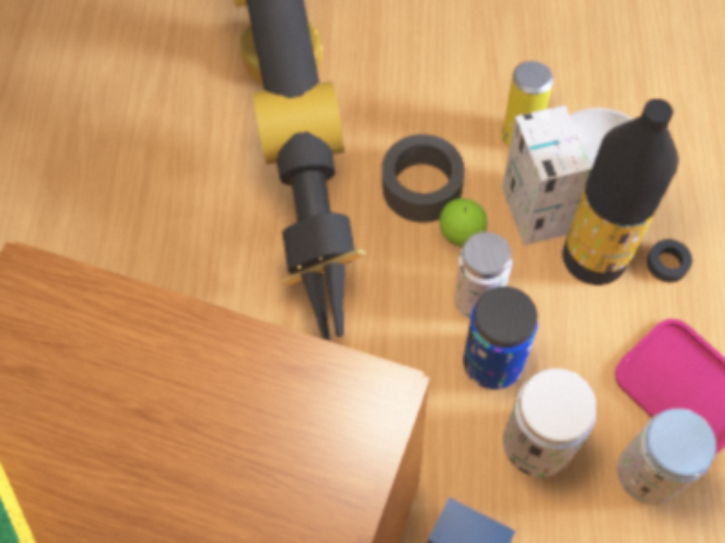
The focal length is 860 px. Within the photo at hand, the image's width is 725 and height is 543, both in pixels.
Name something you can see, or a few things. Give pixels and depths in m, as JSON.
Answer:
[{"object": "tray", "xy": [687, 379], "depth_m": 1.041}, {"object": "jar", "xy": [481, 268], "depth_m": 0.979}, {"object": "block", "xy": [470, 538], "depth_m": 0.916}]

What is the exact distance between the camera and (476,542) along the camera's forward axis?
914 mm

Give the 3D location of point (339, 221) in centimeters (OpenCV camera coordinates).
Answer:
(-2.6, -5.8, 100.5)

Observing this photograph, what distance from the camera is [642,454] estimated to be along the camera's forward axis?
0.889m

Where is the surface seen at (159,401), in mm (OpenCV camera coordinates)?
(-157, 101, 682)

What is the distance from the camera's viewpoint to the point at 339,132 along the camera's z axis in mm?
1039

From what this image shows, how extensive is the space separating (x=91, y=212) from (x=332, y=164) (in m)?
0.354

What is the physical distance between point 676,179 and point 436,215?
0.345 metres

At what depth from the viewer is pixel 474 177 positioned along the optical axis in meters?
1.190

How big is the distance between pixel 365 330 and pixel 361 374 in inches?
15.98

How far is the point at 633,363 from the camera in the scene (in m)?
1.054

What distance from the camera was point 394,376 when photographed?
0.684 m

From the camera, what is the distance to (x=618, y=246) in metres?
1.013

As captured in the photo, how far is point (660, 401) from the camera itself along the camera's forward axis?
1.030 m
